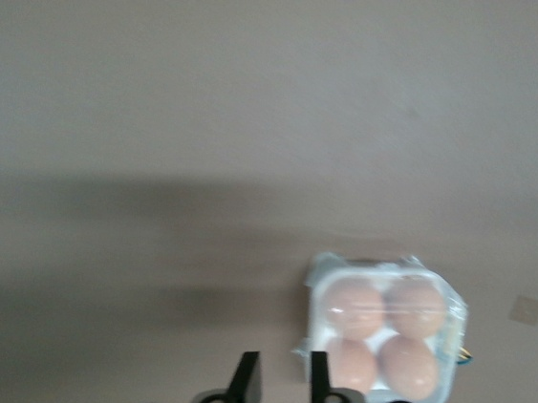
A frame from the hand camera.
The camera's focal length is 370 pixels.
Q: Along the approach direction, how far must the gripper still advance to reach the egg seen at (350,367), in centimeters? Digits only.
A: 8.6
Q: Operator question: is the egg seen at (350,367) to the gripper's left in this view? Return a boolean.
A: false
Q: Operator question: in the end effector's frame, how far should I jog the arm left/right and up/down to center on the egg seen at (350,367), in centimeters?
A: right 3.8, down 3.7
